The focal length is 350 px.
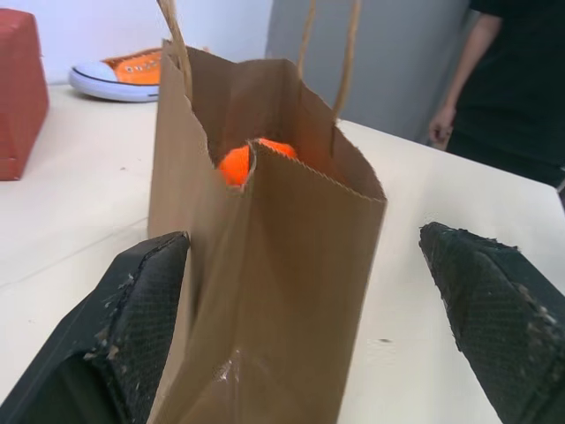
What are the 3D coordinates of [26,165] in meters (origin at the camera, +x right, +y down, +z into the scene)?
(-0.295, -0.054, 0.393)

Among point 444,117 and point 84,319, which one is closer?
point 84,319

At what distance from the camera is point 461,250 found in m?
0.083

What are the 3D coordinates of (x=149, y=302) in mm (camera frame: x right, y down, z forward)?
(-27, 18, 70)

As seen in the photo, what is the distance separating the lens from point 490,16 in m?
0.880

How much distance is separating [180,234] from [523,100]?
3.390ft

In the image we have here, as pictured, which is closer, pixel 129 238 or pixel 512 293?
pixel 512 293

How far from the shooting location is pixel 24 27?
0.420 m

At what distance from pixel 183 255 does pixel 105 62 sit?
67.2 cm

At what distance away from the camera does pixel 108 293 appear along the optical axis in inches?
2.54

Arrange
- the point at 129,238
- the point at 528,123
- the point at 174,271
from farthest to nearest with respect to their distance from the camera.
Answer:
the point at 528,123 > the point at 129,238 > the point at 174,271

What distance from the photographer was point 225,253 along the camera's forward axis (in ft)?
0.307

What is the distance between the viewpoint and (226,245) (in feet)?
0.303

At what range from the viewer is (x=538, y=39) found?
2.753ft

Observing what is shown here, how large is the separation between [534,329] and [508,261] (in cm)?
1.6

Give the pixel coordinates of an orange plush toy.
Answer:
[235,166]

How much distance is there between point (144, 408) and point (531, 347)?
0.072 metres

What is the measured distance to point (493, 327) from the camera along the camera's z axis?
0.232 ft
